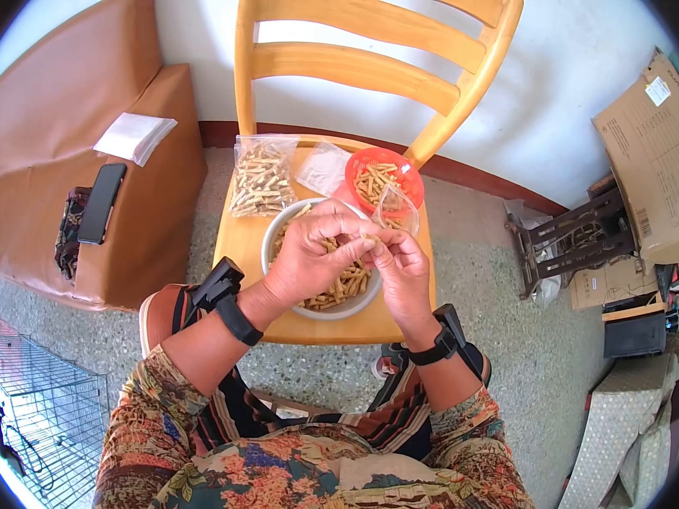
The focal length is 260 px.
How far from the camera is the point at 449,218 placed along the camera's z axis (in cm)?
108.0

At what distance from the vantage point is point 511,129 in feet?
2.358

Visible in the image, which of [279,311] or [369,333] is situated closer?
[279,311]

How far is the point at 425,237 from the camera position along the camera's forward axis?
53.4cm

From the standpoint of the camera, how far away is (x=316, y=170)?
51.2 cm

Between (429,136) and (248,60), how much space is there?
379 millimetres

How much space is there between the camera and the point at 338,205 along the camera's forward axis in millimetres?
280

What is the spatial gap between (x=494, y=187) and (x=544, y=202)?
0.389 m

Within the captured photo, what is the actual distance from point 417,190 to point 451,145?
595 mm

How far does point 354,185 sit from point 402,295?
11.16 inches

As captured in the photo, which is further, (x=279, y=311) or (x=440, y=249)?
(x=440, y=249)

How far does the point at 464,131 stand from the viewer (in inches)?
32.10

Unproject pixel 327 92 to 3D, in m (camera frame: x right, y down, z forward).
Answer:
(-0.036, -0.518, 0.718)

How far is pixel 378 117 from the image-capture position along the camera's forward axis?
781 mm

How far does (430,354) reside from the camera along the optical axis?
310mm

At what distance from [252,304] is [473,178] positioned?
3.850ft

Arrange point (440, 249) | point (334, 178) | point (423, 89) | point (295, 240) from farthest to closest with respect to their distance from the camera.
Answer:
point (440, 249) → point (334, 178) → point (423, 89) → point (295, 240)

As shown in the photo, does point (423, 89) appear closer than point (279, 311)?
No

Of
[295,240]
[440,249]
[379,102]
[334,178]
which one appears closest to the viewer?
[295,240]

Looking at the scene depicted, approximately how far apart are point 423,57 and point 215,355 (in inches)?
29.79

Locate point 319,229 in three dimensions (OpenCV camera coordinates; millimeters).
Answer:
(-20, -25, 258)

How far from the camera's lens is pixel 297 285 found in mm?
264

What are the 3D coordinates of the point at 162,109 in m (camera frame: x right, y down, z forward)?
(-0.413, -0.342, 0.435)
